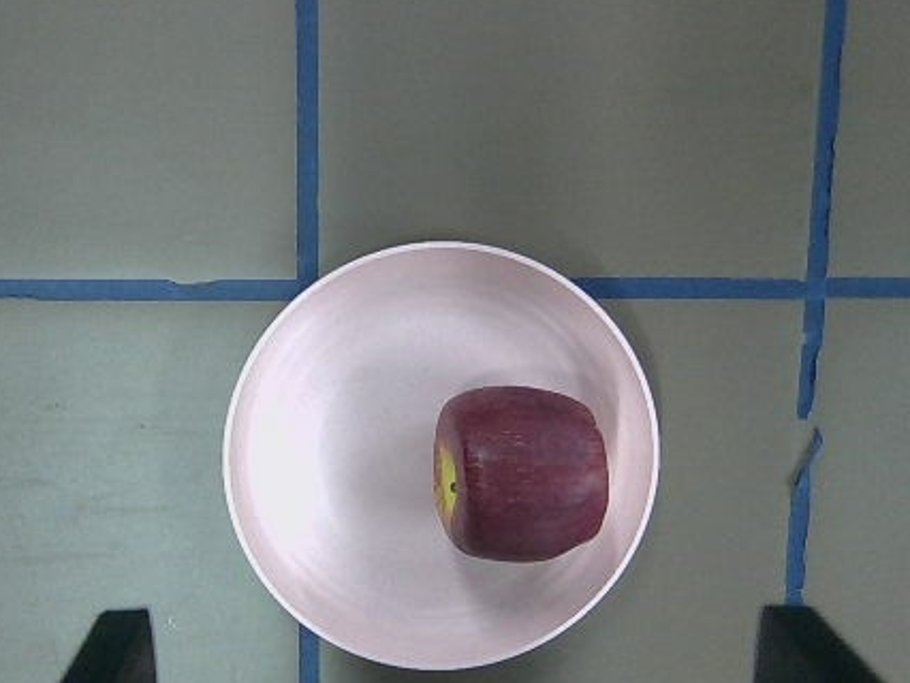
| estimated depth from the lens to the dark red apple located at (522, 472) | 39.4 centimetres |
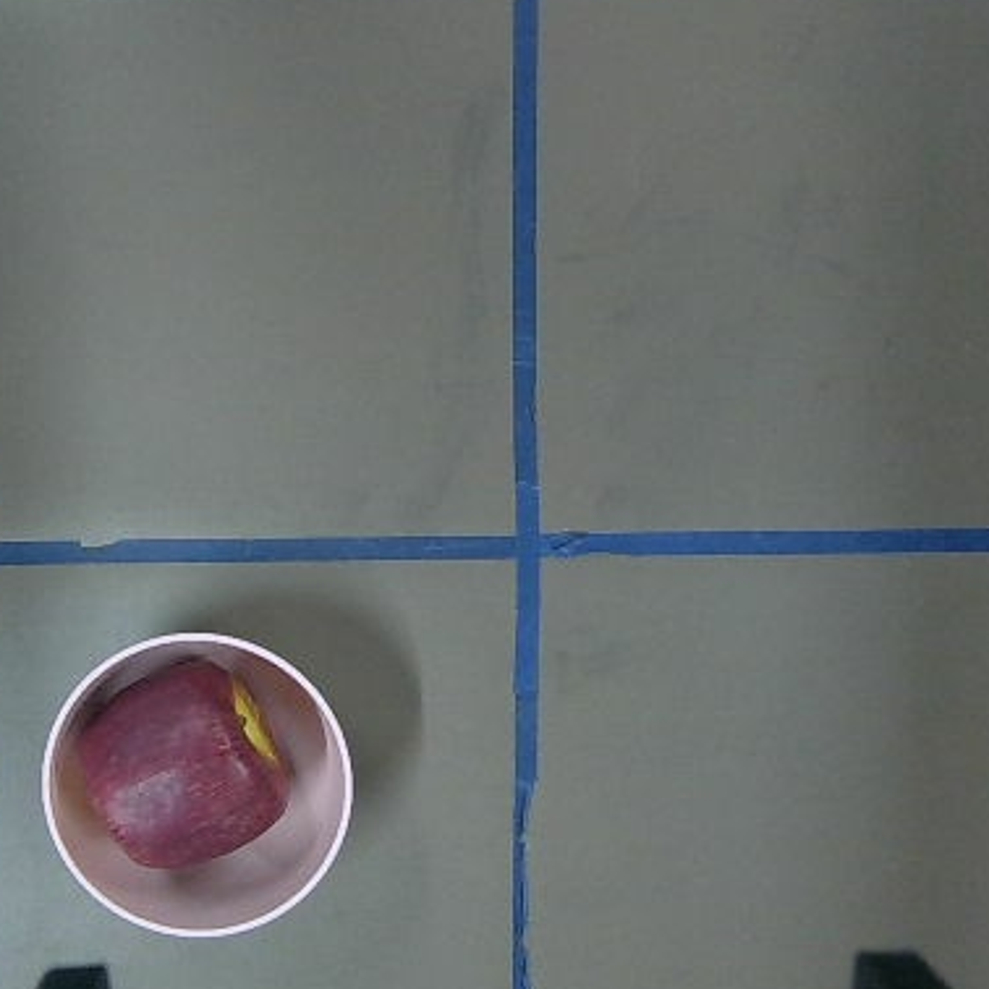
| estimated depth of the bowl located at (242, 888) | 51.8 centimetres |
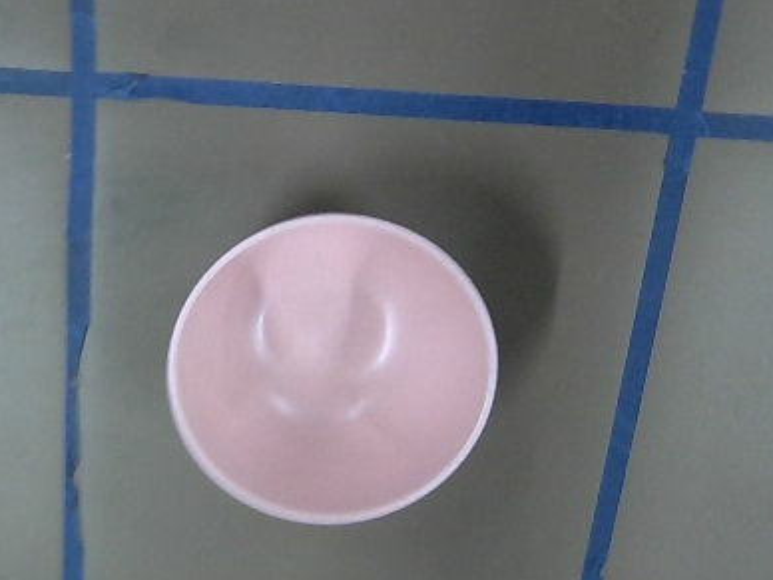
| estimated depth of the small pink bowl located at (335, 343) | 39.0 centimetres |
